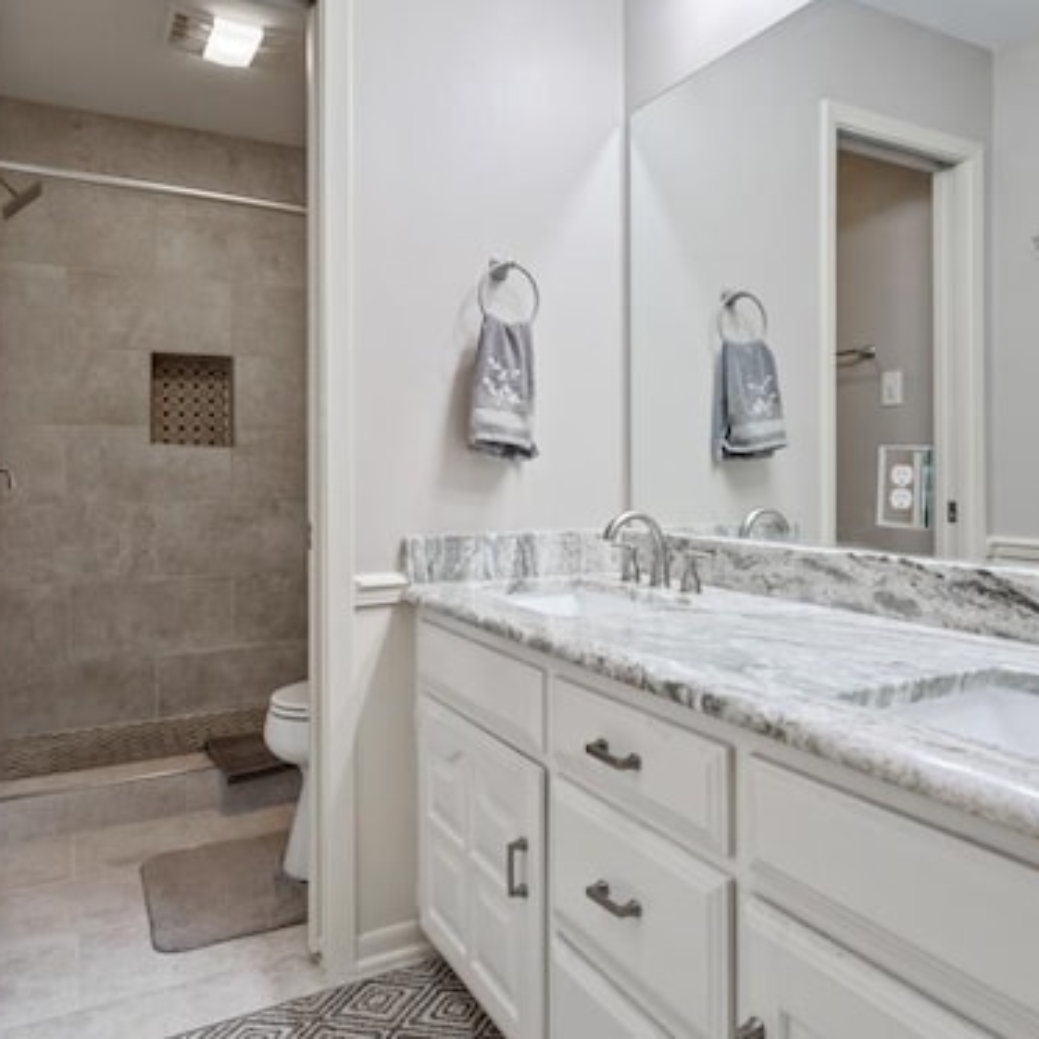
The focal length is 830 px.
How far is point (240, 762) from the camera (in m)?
2.905
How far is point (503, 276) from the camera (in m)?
1.981
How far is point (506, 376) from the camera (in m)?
1.913
